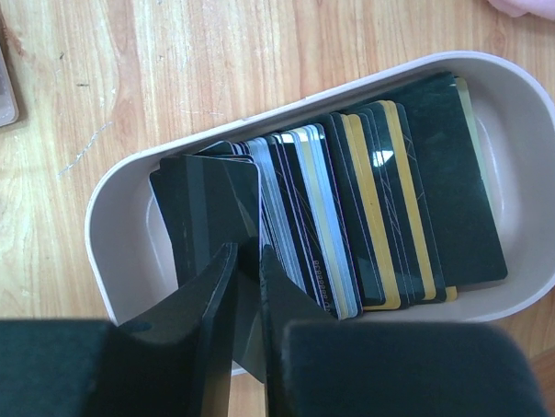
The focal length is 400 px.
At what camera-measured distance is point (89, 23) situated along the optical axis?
19.5cm

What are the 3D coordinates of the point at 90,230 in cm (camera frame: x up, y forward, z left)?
(-0.9, 16.5, 7.9)

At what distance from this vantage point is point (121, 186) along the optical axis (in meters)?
0.172

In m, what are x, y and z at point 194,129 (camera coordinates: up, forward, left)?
(0.040, 0.197, 0.042)

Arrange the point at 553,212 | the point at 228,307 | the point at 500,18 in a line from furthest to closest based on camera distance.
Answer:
the point at 500,18 → the point at 553,212 → the point at 228,307

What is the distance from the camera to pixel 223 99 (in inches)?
7.63

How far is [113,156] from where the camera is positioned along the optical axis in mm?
204

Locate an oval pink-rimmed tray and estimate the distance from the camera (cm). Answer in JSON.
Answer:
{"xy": [539, 167], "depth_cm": 15.4}

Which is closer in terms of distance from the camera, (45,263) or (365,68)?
(365,68)

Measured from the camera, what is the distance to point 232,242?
0.149 meters

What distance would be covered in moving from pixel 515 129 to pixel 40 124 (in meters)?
0.228

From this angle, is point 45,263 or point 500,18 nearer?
point 500,18

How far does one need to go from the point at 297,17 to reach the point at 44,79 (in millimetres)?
135

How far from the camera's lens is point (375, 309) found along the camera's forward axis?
0.580 feet

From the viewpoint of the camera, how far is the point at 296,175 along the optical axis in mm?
169

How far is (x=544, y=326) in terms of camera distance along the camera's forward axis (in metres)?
0.193

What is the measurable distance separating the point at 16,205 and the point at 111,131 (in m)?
0.072

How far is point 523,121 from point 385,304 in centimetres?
9.1
